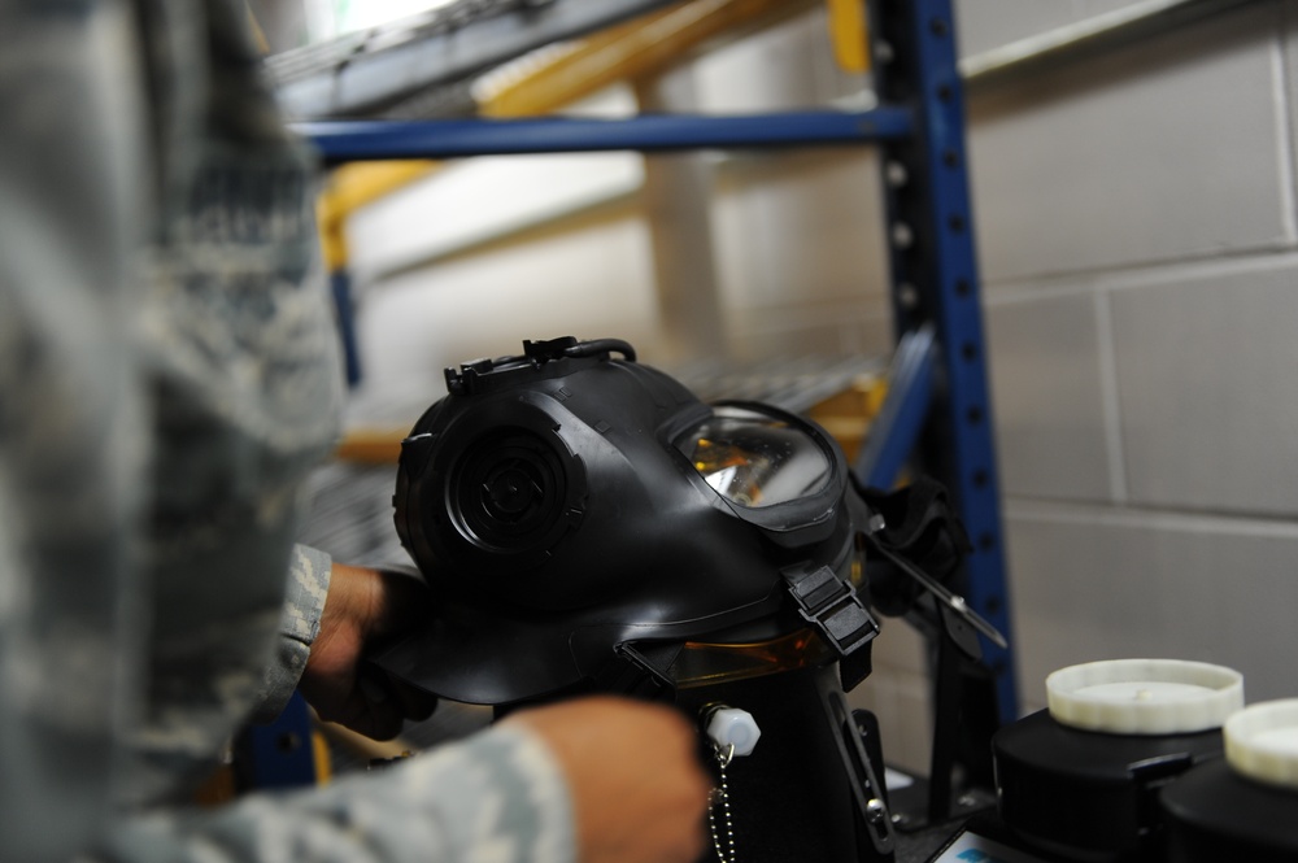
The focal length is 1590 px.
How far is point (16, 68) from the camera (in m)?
0.52
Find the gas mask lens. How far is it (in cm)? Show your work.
Pixel: (756, 457)
Edge pixels: (679, 437), (828, 476)
Size in pixels = √((828 − 679)² + (476 − 437)²) = 154 px
Physical size ≈ 7.9 cm
Distance = focal length × physical size / size in pixels = 1590 × 7.9 / 154 = 81.6 cm
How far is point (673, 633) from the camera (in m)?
0.75
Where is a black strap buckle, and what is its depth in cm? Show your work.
Pixel: (831, 606)
Edge pixels: (791, 566), (866, 643)
Size in pixels = √((866 − 791)² + (643 − 566)²) = 107 px
Physical size ≈ 5.2 cm
Distance = focal length × physical size / size in pixels = 1590 × 5.2 / 107 = 77.3 cm
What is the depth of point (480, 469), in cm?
77.8
